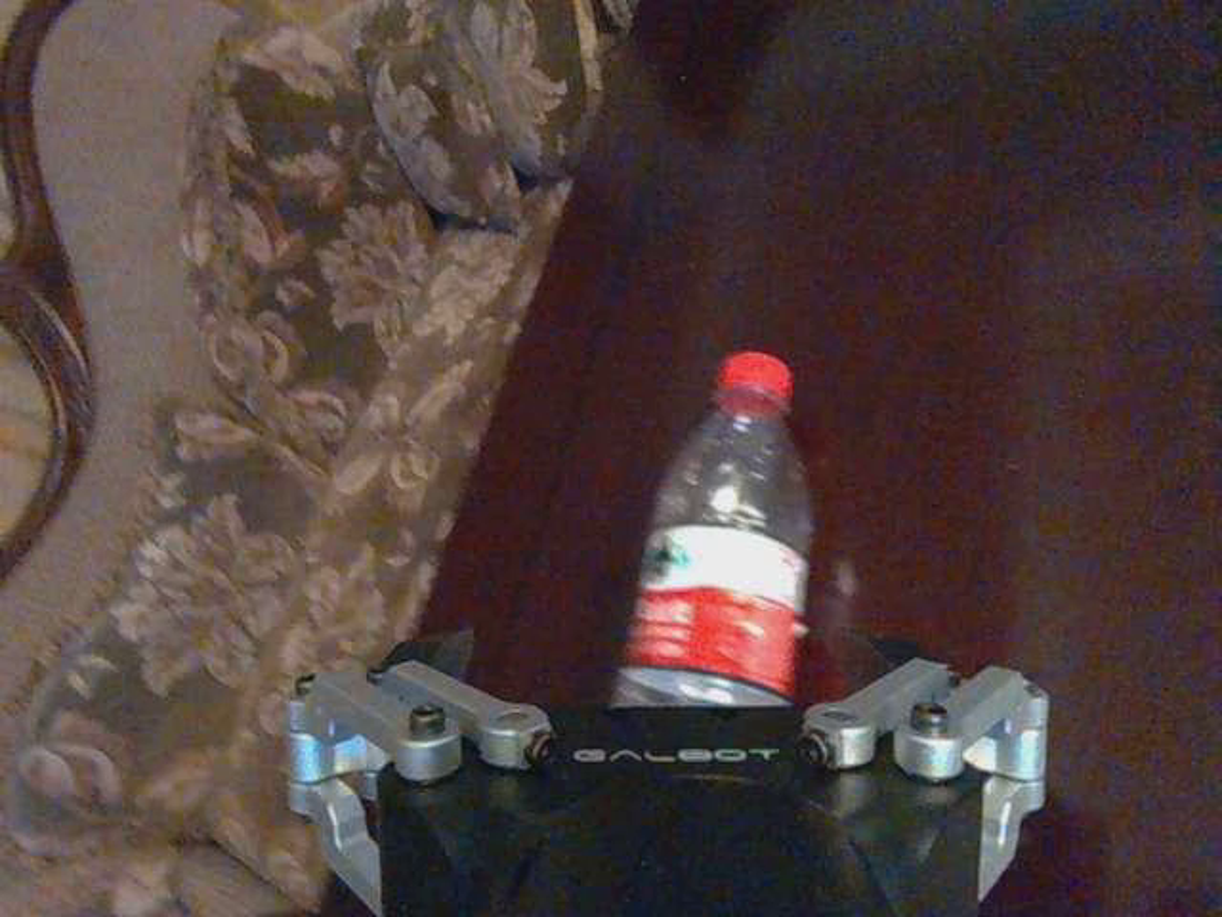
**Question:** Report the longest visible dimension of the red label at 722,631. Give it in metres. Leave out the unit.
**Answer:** 0.062

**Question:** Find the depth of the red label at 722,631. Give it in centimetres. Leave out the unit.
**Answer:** 27.6

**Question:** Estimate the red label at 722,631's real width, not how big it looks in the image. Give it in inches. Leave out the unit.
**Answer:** 1.2

